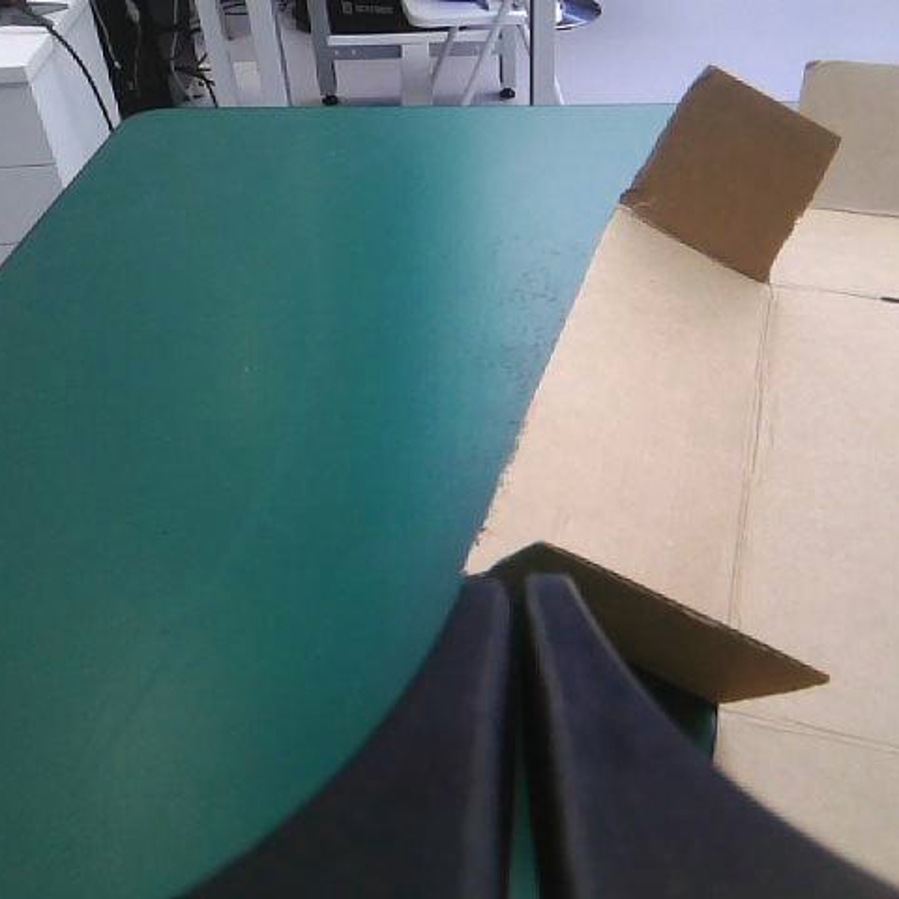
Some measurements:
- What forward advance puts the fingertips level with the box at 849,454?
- 282 millimeters
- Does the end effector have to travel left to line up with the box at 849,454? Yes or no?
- no
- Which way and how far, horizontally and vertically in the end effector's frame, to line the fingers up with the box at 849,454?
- right: 155 millimeters, down: 98 millimeters
